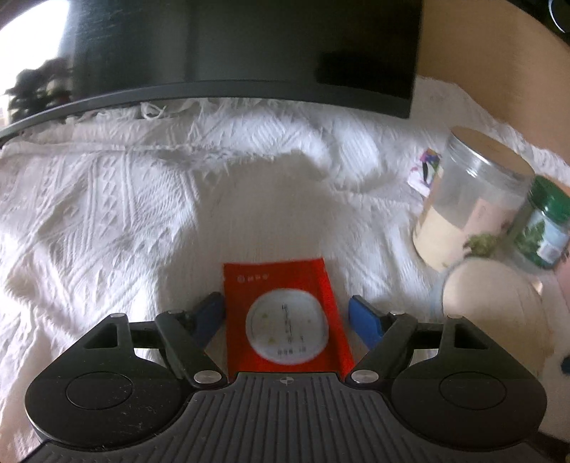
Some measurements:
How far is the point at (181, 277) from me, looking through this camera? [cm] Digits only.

13.7

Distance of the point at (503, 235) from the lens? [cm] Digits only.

14.6

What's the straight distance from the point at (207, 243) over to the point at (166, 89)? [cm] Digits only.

17.7

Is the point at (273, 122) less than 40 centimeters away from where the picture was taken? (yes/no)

Yes.

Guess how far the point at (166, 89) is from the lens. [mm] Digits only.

217

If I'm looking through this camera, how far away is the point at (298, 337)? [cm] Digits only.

13.2

